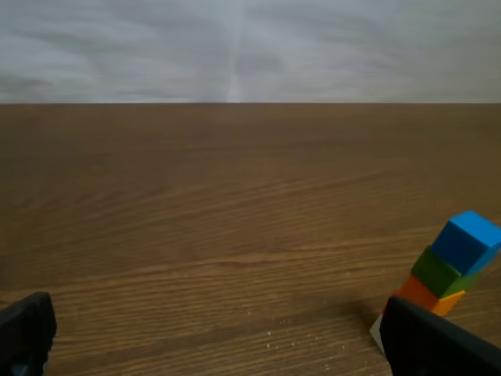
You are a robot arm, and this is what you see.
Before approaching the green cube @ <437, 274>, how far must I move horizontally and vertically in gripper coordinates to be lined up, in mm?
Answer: 147 millimetres to the right, 82 millimetres down.
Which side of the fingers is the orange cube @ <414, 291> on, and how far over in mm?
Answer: 143 millimetres to the right.
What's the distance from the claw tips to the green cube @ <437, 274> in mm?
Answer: 209 millimetres.
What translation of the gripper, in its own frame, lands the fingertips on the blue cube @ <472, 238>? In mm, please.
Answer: 153 millimetres to the right, 46 millimetres down, 114 millimetres forward.
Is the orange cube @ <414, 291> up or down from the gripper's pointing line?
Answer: Down.
